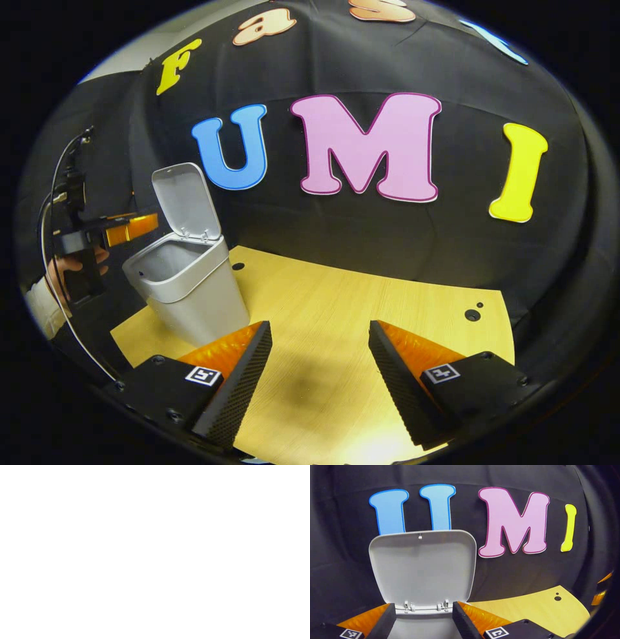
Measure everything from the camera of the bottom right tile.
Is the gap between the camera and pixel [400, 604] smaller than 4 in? Nope.
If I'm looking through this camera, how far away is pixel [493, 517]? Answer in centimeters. 48.4 cm.
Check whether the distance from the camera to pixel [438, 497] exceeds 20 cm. Yep.
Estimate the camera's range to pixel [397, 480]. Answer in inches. 14.8 in.
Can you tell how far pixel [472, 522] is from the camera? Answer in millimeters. 482 mm.
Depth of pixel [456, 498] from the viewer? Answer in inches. 17.3 in.
